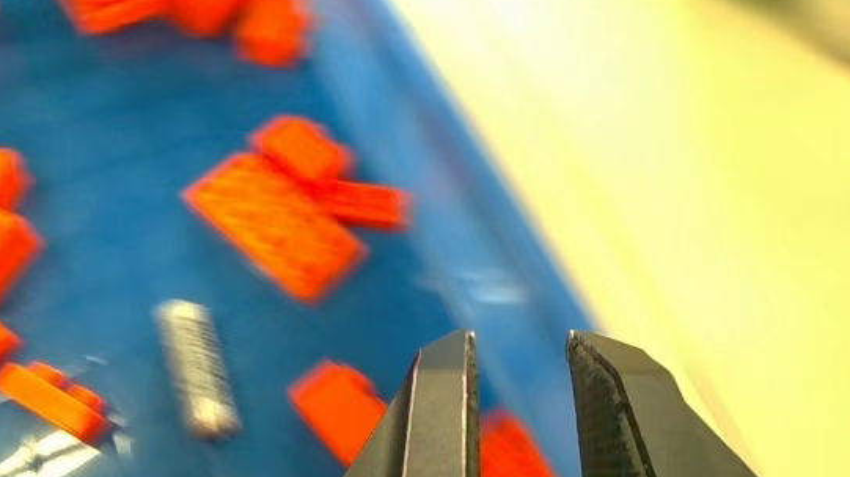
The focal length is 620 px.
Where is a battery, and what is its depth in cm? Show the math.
Location: (189, 334)
Edge pixels: (172, 375), (222, 362)
Size in the image = sqrt((222 - 172)^2 + (375 - 362)^2) = 52 px
True size: about 1.7 cm
Distance = focal length * true size / size in the image = 620 * 1.7 / 52 = 20.3 cm
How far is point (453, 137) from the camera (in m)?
0.269
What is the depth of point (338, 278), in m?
0.232
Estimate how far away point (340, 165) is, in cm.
25.0
